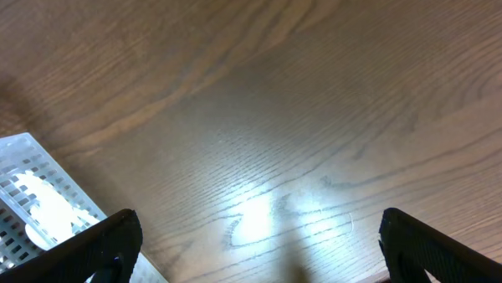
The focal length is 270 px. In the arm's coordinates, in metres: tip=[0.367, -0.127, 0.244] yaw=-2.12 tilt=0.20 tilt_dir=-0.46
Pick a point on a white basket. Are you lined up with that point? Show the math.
White basket: at (18, 156)
Spot straight below the gripper: (259, 111)
Offset right in the picture ≈ -0.295 m
Offset up in the picture ≈ -0.053 m
Picture right, in the arm's axes = (cos(yaw), sin(yaw)) = (cos(-2.12), sin(-2.12)) = (-0.522, -0.853)
Picture up, in the arm's axes = (-sin(yaw), cos(yaw)) = (0.853, -0.522)
Move = offset right × picture right + offset up × picture up = -0.295 × (-0.522, -0.853) + (-0.053) × (0.853, -0.522) = (0.109, 0.279) m
Goal = tip + move = (0.367, -0.127) + (0.109, 0.279) = (0.476, 0.152) m
Length of the move = √(0.109² + 0.279²) = 0.300 m
Lined up (within 0.02 m)? 0.300 ≥ 0.02, so no
